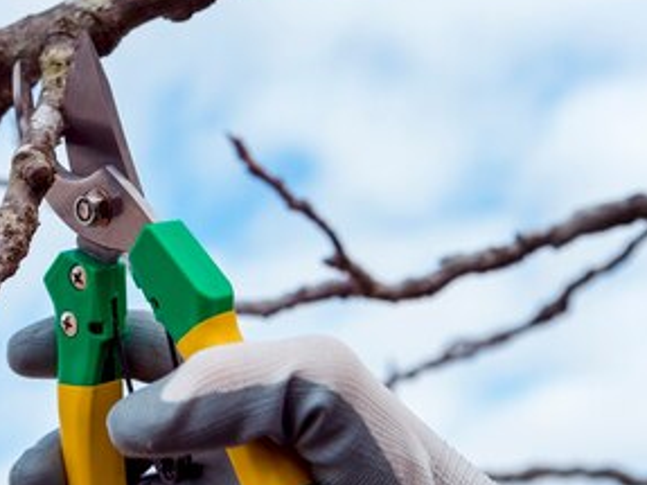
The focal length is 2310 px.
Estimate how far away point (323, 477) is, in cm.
65.3
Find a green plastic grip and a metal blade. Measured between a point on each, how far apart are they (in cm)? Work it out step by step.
Green plastic grip: at (260, 461), depth ≈ 64.7 cm
Metal blade: at (93, 118), depth ≈ 70.4 cm
Gap in the image plane ≈ 10.6 cm
Depth gap = 70.4 − 64.7 = 5.7 cm
Distance = √(gap in the image plane² + depth gap²) = √(10.6² + 5.7²) = 12.0 cm
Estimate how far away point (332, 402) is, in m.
0.640
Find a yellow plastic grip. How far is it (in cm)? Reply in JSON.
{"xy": [258, 454], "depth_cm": 64.8}
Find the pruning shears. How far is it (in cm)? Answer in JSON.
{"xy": [188, 332], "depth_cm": 66.6}
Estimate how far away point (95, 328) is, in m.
0.698
